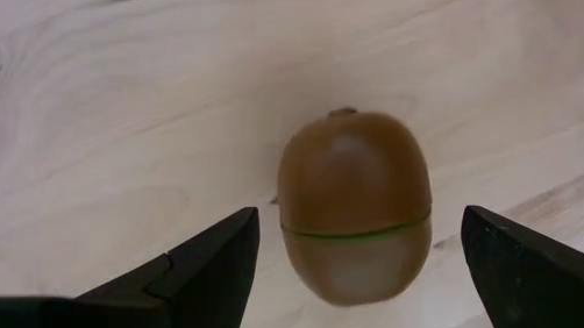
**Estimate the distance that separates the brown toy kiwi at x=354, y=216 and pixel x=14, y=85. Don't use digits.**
twelve centimetres

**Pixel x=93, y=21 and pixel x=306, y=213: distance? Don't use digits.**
nine centimetres

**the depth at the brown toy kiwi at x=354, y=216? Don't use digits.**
eleven centimetres

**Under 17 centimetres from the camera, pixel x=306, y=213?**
yes

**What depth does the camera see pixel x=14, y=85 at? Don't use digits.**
thirteen centimetres

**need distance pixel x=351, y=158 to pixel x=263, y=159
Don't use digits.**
five centimetres

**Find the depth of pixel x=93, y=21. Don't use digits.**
thirteen centimetres

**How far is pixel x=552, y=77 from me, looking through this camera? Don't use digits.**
fifteen centimetres

